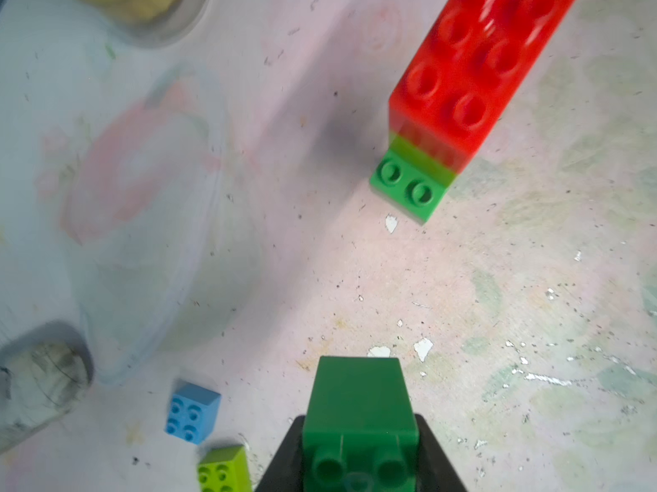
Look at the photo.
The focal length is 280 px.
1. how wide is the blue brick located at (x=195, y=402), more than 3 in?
no
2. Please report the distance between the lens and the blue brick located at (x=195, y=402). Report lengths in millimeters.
220 mm
